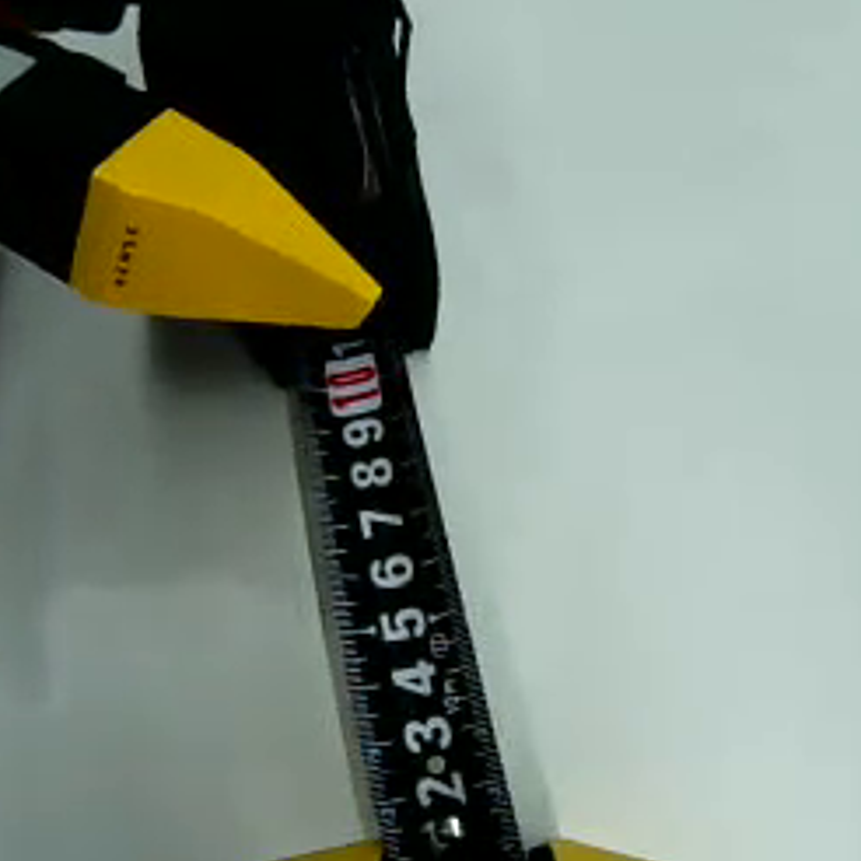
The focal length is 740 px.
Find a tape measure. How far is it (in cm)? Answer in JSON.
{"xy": [400, 638], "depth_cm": 11.8}
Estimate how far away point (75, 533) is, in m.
0.157
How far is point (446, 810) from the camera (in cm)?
10.8
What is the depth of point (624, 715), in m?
0.138
